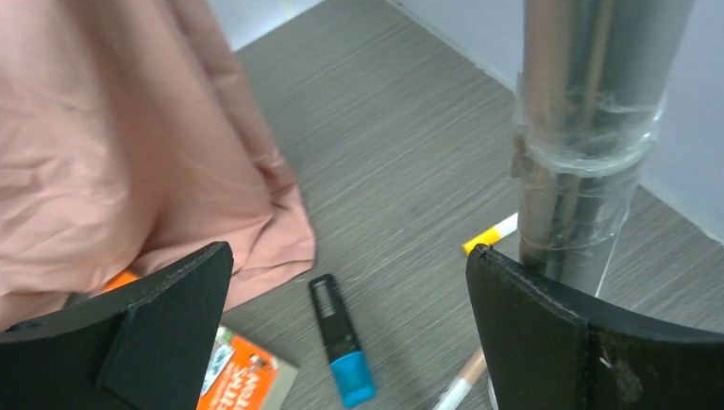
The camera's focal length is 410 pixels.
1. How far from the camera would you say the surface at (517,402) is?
It's roughly 10.5 centimeters from the lens.
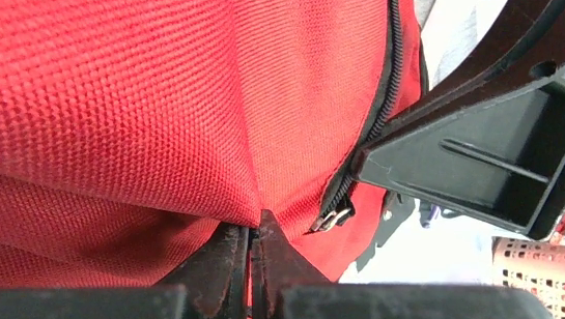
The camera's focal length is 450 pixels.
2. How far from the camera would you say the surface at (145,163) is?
It's roughly 9.1 centimeters from the lens.
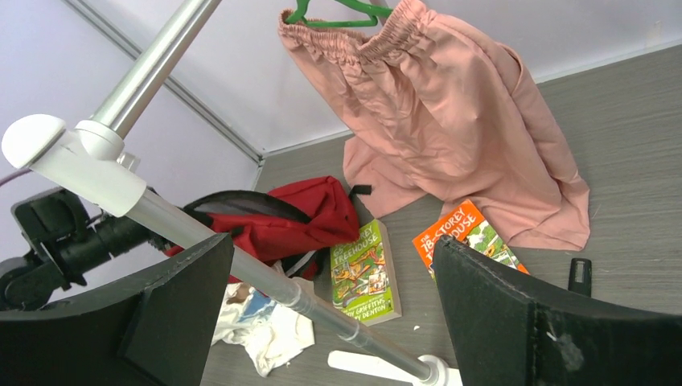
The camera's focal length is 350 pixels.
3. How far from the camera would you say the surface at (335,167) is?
It's roughly 94.0 centimeters from the lens.
